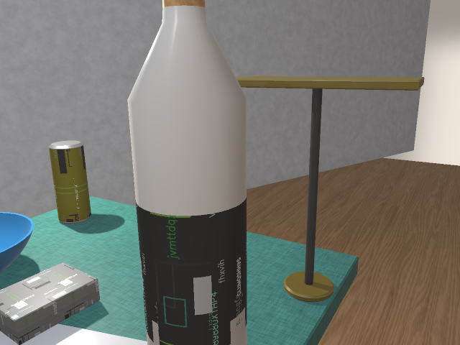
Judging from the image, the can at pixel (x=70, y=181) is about 137 millimeters long.
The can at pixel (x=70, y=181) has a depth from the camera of 648 millimeters.
